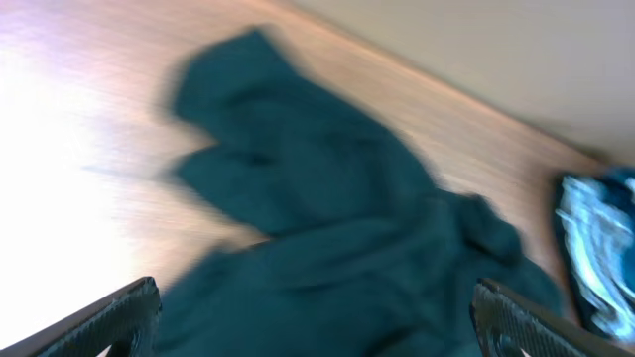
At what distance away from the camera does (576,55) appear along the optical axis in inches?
15.18

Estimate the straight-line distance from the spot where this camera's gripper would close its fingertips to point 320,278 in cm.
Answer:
20.9

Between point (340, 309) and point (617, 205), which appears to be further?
point (617, 205)

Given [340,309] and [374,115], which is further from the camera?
[374,115]

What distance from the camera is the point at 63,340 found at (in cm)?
6.0

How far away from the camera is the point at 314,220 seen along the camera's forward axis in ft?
0.994

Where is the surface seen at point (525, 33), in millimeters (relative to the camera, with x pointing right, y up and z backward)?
(237, 167, -364)

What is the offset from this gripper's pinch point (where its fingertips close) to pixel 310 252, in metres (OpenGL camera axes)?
(-0.006, -0.033, -0.199)

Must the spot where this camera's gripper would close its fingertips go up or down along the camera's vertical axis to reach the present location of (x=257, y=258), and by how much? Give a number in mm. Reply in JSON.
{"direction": "down", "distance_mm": 35}

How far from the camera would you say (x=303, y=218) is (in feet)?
0.989

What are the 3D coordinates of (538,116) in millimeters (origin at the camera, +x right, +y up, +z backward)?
(366, 104, -529)

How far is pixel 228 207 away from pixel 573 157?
0.648m

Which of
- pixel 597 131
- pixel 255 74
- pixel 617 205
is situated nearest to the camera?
pixel 255 74

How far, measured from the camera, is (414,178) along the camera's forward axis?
34.1cm

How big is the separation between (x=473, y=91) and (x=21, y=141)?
535 mm

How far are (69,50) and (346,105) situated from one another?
0.255 meters

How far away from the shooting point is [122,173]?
26.3 centimetres

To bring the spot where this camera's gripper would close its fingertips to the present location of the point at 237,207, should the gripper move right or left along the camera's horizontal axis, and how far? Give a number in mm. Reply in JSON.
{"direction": "left", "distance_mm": 69}

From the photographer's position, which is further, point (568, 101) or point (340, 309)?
point (568, 101)

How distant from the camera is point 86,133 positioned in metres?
0.259

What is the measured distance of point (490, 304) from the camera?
85 mm

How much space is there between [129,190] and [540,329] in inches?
11.10

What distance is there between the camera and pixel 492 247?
0.381m

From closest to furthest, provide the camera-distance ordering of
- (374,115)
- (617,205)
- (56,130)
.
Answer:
(56,130)
(374,115)
(617,205)

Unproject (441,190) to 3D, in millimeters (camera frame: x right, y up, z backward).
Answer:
(136, -13, -354)

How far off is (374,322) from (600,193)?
43.2cm

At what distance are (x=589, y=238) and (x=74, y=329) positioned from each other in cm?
60.7
